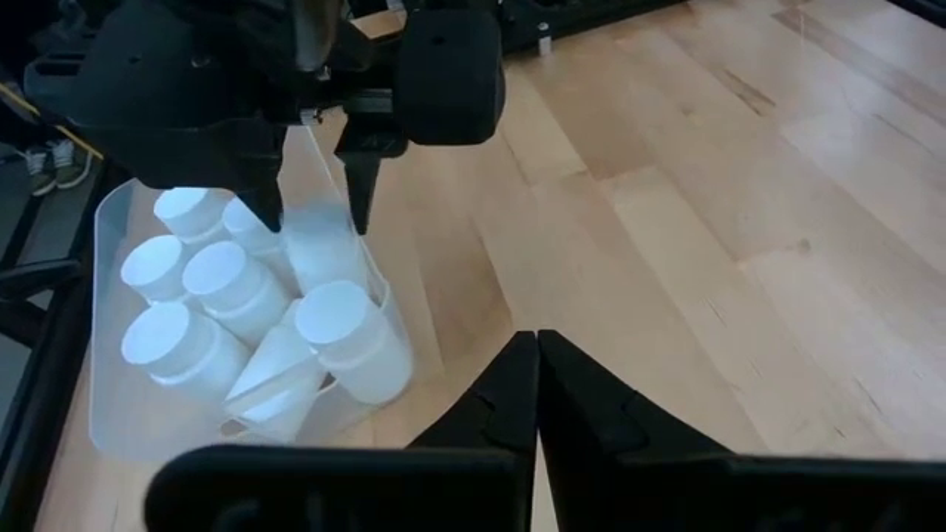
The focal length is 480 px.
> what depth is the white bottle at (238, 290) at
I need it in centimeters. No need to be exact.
26 cm.
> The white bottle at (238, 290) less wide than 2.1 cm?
No.
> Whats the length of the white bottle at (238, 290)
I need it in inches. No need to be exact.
2 in.
